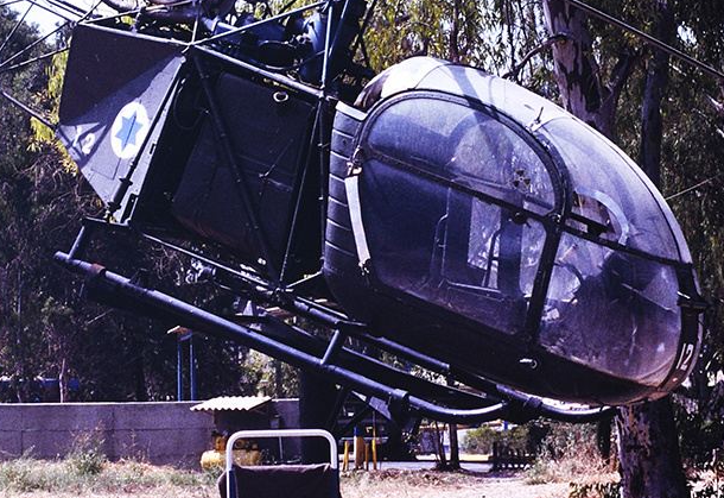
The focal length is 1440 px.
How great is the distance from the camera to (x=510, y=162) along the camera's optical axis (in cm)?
847

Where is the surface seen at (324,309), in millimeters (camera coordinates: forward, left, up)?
(8917, 235, -370)

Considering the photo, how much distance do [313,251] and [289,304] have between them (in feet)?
1.25

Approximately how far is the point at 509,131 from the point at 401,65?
94cm

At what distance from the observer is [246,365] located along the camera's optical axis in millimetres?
53458

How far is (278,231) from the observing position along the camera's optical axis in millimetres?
9134

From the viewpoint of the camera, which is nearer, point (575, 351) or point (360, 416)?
point (575, 351)

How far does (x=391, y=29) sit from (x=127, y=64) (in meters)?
9.01

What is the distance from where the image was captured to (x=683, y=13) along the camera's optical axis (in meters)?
18.0

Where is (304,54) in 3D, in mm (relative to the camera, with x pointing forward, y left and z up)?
(9506, 382, 1291)

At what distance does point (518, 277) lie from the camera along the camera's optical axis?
8.30 metres

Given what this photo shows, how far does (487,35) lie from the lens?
786 inches

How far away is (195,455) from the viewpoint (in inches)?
1414

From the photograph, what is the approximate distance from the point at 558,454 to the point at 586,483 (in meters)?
10.2

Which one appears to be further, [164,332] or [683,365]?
[164,332]

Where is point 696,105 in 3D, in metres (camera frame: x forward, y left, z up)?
(22.22, -5.02, 2.19)

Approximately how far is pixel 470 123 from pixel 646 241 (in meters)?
1.22

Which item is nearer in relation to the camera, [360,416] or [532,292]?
[532,292]

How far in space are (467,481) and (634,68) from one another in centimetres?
1453

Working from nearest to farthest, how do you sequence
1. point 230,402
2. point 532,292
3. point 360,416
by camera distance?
point 532,292
point 360,416
point 230,402

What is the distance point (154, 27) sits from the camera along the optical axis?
974 centimetres

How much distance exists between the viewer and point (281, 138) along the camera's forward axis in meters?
9.14

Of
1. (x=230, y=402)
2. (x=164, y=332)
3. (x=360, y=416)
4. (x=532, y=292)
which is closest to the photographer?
(x=532, y=292)
